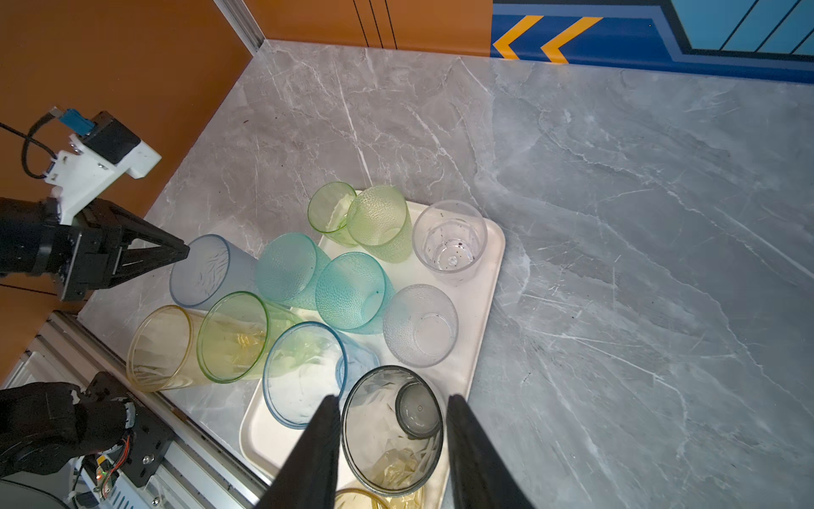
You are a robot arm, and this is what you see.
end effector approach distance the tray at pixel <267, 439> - 17.0 centimeters.
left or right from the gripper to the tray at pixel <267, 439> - Left.
